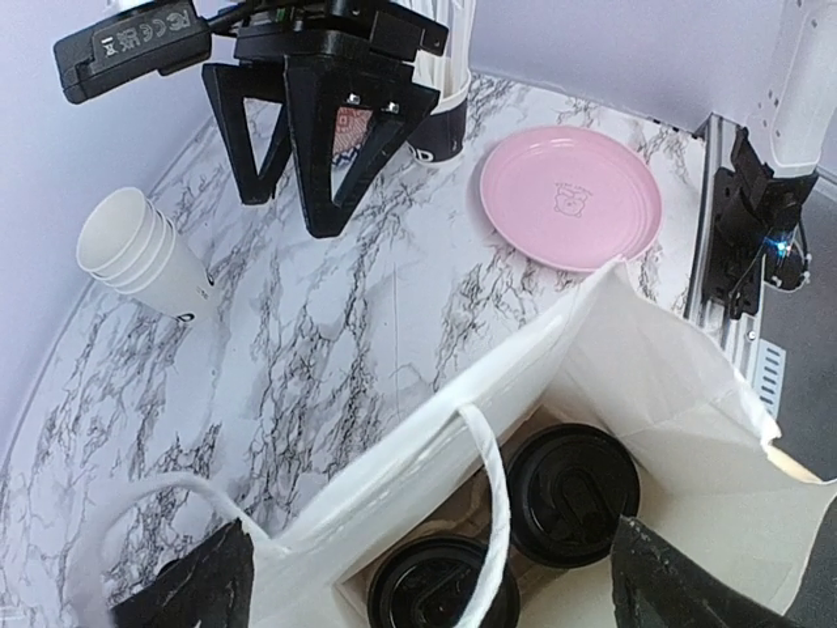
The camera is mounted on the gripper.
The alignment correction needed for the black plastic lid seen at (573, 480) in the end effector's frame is 82 mm to the right and 91 mm down.
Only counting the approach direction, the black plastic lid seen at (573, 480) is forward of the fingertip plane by 111 mm.
